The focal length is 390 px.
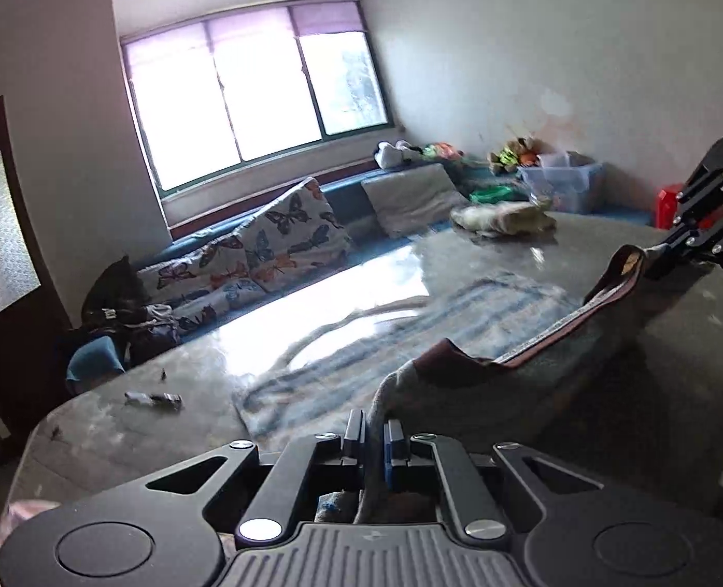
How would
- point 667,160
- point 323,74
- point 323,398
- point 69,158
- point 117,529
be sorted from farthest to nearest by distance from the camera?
point 323,74 > point 69,158 > point 667,160 > point 323,398 > point 117,529

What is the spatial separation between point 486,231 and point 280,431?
59.4 centimetres

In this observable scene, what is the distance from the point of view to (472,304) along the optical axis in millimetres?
506

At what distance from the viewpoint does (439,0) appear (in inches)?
83.91

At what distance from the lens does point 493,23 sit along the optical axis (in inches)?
74.68

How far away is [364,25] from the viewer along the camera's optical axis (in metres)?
2.913

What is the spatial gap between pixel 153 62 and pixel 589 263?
315.2cm

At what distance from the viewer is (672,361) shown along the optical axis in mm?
283

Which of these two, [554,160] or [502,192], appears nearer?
[554,160]

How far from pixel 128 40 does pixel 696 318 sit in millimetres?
3460

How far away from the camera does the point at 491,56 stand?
6.788 feet

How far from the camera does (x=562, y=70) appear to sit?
1686mm

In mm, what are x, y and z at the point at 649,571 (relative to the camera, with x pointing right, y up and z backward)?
(46, -43, -36)

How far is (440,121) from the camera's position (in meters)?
2.786

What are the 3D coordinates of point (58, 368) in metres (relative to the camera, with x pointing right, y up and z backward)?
(-1.853, -0.405, -1.776)

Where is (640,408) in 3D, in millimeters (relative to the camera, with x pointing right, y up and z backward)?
(236, -92, -251)

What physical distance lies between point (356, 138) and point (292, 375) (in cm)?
296.4

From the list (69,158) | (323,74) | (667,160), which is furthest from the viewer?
(323,74)

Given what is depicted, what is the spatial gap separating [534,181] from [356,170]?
4.386ft

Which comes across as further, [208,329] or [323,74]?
[323,74]

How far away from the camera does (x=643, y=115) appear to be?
1.390m

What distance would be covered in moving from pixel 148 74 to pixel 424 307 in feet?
9.849

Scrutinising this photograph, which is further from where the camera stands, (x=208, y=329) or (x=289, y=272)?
(x=289, y=272)
